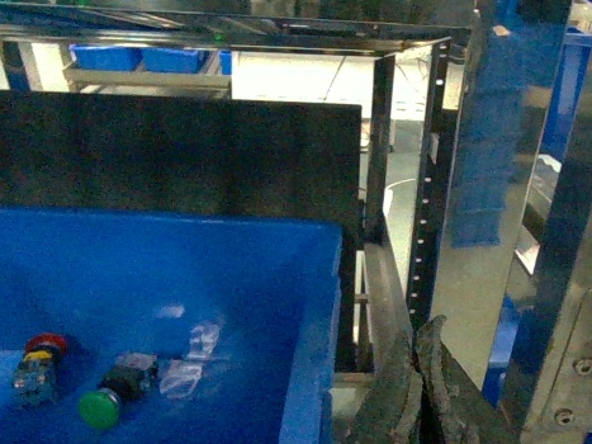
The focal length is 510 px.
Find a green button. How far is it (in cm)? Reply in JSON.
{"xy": [99, 409], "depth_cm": 44.6}
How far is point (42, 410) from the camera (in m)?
0.479
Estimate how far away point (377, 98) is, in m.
0.870
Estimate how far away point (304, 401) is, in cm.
27.8
